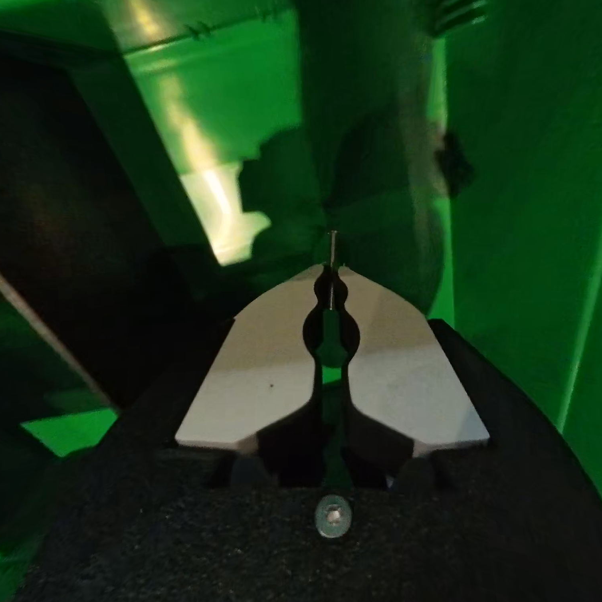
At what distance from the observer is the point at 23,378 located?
0.189m

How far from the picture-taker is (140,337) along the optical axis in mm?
116

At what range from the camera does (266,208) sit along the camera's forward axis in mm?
145

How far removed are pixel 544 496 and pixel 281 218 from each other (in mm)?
130

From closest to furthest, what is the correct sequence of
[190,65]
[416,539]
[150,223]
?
1. [416,539]
2. [190,65]
3. [150,223]

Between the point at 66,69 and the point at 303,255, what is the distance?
0.105m

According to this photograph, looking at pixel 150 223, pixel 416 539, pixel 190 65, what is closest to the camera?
pixel 416 539

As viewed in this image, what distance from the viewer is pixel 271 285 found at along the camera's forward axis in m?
0.165

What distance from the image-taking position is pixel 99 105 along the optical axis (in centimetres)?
12.2

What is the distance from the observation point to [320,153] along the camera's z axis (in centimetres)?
13.4

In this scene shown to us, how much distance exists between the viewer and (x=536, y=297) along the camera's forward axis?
107 millimetres

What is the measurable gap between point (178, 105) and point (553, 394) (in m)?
0.178

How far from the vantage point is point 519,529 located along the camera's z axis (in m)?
0.045

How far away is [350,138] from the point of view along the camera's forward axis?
130 millimetres

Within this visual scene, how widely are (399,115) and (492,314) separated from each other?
9.6 centimetres

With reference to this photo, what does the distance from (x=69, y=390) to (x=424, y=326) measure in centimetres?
19.9

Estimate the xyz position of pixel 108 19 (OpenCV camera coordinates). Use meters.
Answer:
(-0.049, -0.072, 0.086)

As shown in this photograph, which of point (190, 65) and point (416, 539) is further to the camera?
point (190, 65)

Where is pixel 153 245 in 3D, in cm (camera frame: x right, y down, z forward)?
(-6.1, -2.4, 14.2)

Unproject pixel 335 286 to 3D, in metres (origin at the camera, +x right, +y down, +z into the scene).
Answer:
(0.014, -0.006, 0.119)

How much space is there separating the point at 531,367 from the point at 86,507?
0.145 meters

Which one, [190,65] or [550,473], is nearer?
[550,473]
